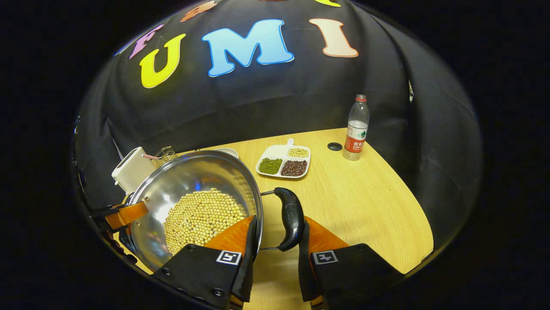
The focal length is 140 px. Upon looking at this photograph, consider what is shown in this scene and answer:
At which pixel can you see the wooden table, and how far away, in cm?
(365,202), 27.3 cm

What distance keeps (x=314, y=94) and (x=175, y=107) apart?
2.186 feet

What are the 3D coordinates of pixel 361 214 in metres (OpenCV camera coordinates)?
(0.195, 0.146, 0.248)

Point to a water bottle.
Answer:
[356,126]

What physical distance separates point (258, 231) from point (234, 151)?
0.43 meters

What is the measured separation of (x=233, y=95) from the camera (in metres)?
0.52

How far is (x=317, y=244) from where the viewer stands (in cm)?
7.8

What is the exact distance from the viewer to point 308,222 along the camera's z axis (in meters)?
0.11

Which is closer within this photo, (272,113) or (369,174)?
(369,174)

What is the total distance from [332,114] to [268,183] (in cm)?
46.5

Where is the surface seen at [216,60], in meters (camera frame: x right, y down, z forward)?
(-0.248, -0.465, 0.398)

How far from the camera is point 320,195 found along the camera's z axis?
1.061ft

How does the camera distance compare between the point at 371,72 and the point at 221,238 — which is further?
the point at 371,72

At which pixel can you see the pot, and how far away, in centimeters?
[193, 177], 24.0 centimeters

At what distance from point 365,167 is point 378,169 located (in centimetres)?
4.7

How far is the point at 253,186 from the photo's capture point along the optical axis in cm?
15.0

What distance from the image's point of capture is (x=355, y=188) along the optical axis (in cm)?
31.5

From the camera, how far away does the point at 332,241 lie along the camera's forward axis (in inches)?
3.13

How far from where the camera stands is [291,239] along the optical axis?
94mm

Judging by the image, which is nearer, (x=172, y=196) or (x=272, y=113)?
(x=172, y=196)
